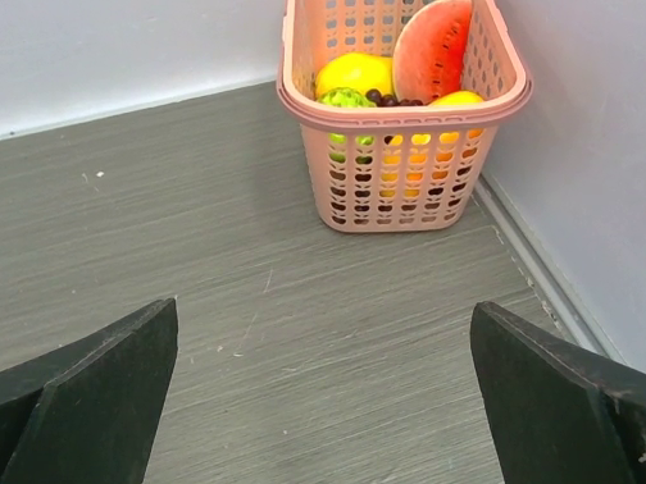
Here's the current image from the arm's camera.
<question>Please identify which of point (285,330) and point (403,82) is nearest the camera.</question>
<answer>point (285,330)</answer>
<question>Can you tell how far point (178,188) is from the camera, in centimetres?</question>
<answer>57.0</answer>
<question>Point (559,3) or point (560,360): which one is farther away from the camera?</question>
<answer>point (559,3)</answer>
<question>Looking at this photo, what's the depth of point (465,232), in centimetres?</question>
<answer>51.6</answer>
<question>Depth of point (113,200) from the viewer, in centimetres?</question>
<answer>56.4</answer>
